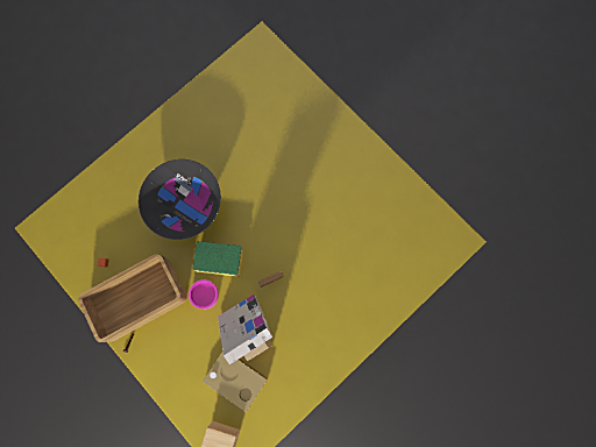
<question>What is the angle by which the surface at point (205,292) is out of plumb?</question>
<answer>90 degrees</answer>
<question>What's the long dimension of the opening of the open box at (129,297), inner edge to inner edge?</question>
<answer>187 mm</answer>
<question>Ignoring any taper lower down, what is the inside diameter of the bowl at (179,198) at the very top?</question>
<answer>182 mm</answer>
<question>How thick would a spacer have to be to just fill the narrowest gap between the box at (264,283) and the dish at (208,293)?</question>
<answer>94 mm</answer>
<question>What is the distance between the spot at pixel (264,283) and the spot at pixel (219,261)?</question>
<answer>113 mm</answer>
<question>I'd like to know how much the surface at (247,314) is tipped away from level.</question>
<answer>64 degrees</answer>
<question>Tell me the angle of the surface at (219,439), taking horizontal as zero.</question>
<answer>1 degree</answer>
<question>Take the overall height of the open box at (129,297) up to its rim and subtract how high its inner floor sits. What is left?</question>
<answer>52 mm</answer>
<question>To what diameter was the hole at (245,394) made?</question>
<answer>27 mm</answer>
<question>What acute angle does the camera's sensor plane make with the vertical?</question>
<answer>79 degrees</answer>
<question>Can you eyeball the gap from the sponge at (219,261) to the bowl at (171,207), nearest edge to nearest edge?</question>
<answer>22 mm</answer>
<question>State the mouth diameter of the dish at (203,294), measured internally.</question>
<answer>56 mm</answer>
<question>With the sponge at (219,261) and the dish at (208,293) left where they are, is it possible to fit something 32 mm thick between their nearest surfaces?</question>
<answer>no</answer>
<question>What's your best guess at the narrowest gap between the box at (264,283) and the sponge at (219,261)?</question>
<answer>47 mm</answer>
